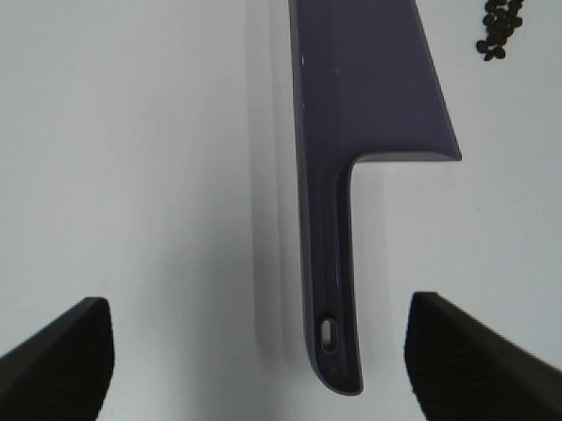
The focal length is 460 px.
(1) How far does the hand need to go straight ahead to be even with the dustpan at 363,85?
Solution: approx. 9.6 in
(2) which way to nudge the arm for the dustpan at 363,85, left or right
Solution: right
